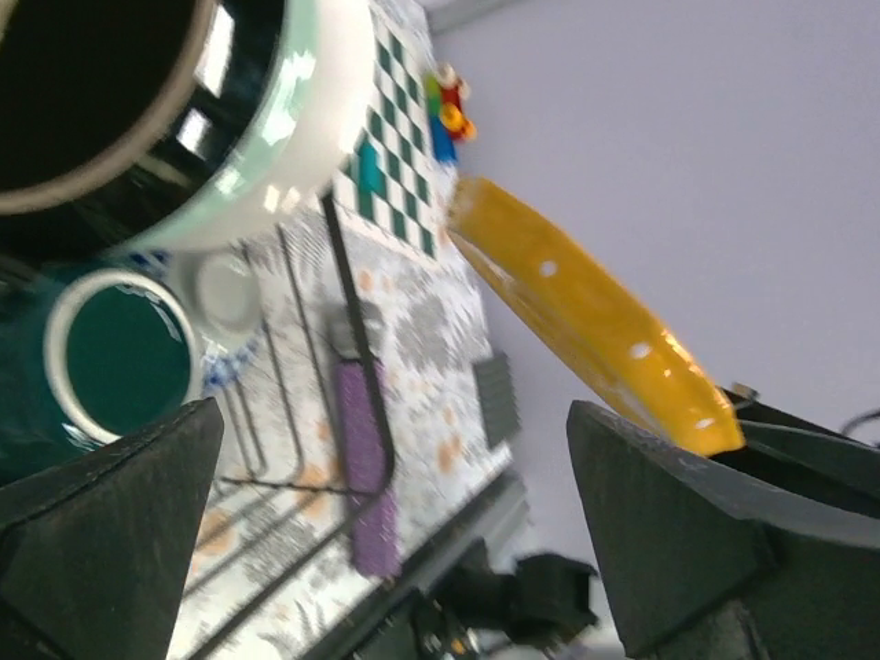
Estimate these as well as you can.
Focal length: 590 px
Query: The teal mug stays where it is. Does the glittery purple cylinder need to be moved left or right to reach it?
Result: left
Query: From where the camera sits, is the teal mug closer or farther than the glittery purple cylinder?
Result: closer
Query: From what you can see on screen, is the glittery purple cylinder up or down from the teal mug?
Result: down
